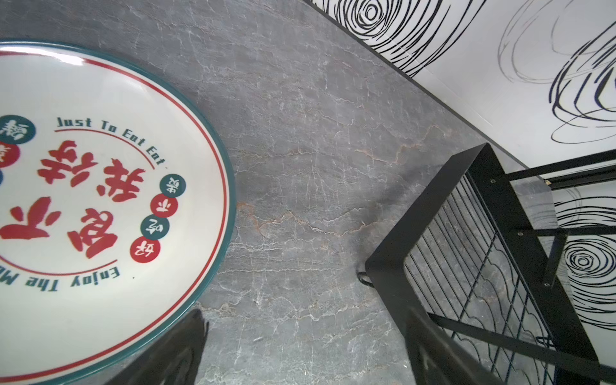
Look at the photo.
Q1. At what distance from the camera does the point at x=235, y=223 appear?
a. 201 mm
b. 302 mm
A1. a

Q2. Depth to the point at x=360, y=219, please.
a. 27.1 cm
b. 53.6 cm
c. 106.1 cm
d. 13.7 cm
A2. a

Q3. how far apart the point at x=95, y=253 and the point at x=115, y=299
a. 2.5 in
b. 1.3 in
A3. b

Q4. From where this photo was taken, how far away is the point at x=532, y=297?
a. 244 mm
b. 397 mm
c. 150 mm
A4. b

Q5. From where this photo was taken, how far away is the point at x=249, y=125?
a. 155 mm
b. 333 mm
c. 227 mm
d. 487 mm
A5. c

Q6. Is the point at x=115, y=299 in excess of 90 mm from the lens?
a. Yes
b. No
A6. a

